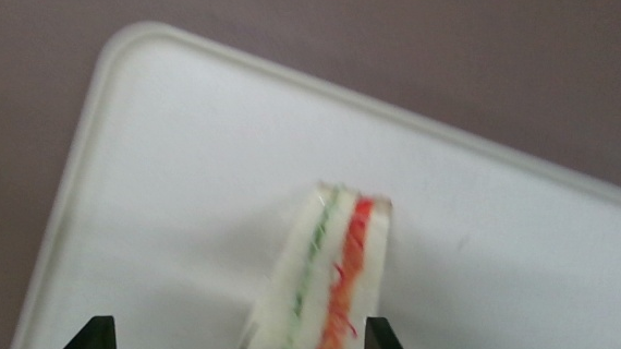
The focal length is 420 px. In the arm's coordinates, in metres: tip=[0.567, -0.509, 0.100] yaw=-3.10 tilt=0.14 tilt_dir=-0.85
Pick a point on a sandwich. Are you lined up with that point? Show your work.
Sandwich: pixel (320, 325)
Going straight down, the gripper lands at: (269, 263)
Offset right in the picture ≈ 0.030 m
Offset up in the picture ≈ -0.024 m
Picture right, in the arm's axes = (cos(yaw), sin(yaw)) = (cos(-3.10), sin(-3.10)) = (-0.999, -0.042)
Picture up, in the arm's axes = (-sin(yaw), cos(yaw)) = (0.042, -0.999)
Move = offset right × picture right + offset up × picture up = 0.030 × (-0.999, -0.042) + (-0.024) × (0.042, -0.999) = (-0.031, 0.023) m
Goal = tip + move = (0.567, -0.509) + (-0.031, 0.023) = (0.536, -0.486) m
Length of the move = √((-0.031)² + 0.023²) = 0.039 m
Lined up (within 0.02 m)? 0.039 ≥ 0.02, so no
